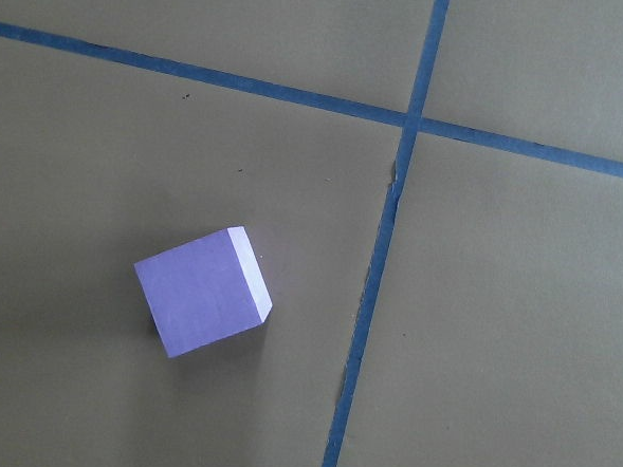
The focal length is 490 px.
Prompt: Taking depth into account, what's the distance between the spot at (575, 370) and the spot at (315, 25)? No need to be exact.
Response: 0.30 meters.

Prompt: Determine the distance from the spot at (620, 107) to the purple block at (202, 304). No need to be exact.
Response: 0.31 meters.

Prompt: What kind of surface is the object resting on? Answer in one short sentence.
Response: It rests on a flat, dull grey surface marked with crossing blue lines.

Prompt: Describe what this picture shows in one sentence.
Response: A purple block with a paler side sits on a flat grey surface crossed by two blue lines.

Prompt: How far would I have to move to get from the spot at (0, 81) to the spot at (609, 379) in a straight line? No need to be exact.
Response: 0.48 meters.

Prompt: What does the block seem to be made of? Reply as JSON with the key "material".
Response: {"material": "unclear, possibly painted wood, foam or card"}

